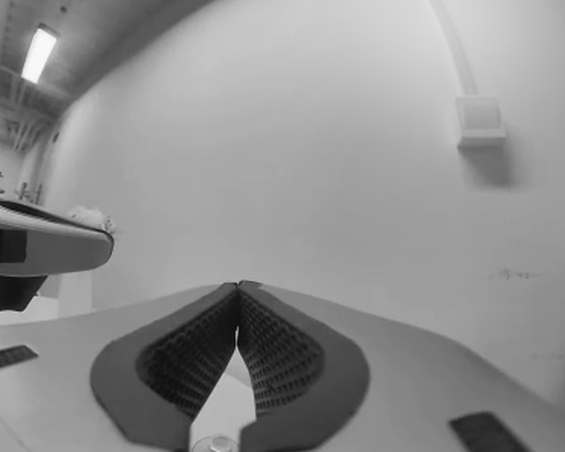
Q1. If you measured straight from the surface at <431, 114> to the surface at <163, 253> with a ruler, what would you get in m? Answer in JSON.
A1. {"result_m": 0.791}

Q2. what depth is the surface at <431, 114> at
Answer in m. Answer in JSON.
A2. {"result_m": 0.391}

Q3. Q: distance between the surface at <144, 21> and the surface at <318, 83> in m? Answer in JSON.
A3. {"result_m": 1.712}

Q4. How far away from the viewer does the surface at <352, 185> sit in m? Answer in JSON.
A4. {"result_m": 0.458}

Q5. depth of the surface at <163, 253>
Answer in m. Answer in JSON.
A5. {"result_m": 0.672}

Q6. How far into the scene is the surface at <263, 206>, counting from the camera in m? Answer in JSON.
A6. {"result_m": 0.540}

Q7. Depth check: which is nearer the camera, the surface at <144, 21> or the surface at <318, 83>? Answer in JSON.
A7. {"result": "surface at <318, 83>"}

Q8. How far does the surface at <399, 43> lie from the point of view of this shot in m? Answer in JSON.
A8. {"result_m": 0.410}

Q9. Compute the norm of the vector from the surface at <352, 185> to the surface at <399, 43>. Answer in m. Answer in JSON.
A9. {"result_m": 0.367}

